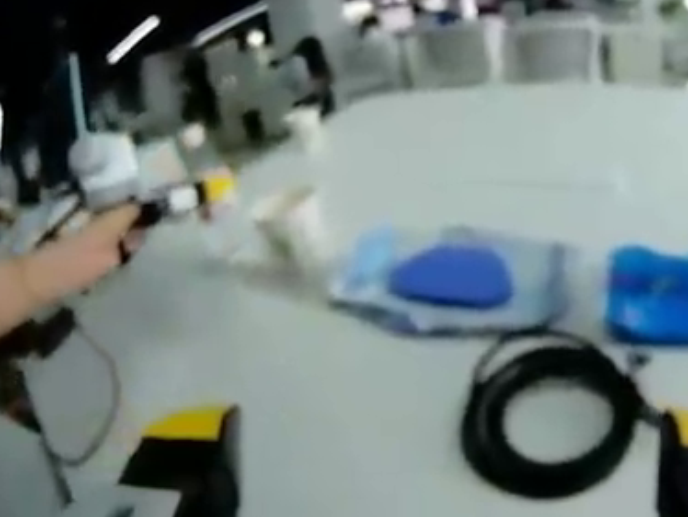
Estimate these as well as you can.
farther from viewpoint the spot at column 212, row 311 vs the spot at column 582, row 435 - The spot at column 212, row 311.
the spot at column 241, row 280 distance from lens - 45.9 centimetres.
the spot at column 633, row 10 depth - 335.1 centimetres.
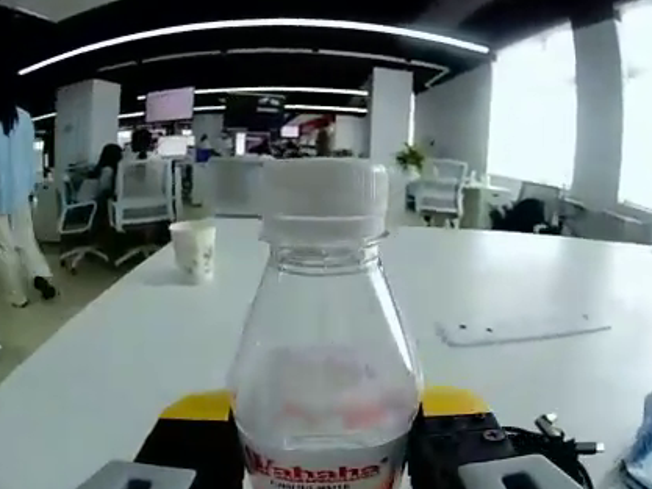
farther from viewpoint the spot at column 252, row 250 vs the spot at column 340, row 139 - The spot at column 340, row 139.
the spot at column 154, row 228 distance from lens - 248.7 centimetres.
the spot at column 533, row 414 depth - 21.5 centimetres.
